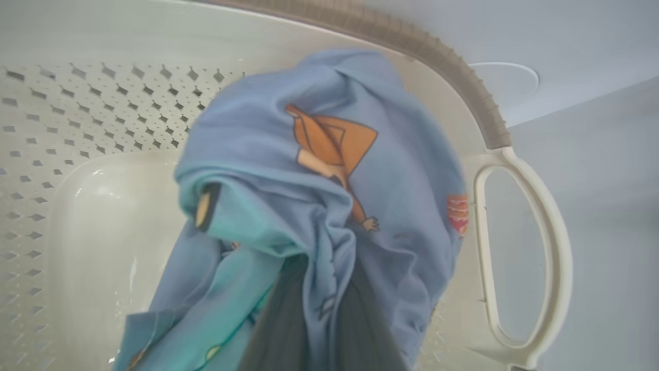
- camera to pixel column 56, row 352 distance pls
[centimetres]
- I'd estimate 15.7 cm.
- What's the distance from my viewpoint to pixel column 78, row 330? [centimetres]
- It's about 16.4 cm away.
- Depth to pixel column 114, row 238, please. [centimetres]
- 18.1 cm.
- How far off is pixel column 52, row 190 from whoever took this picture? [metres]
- Somewhere near 0.166 m.
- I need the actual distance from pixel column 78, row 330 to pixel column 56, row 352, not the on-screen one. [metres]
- It comes to 0.018 m.
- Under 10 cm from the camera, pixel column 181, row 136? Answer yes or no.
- no
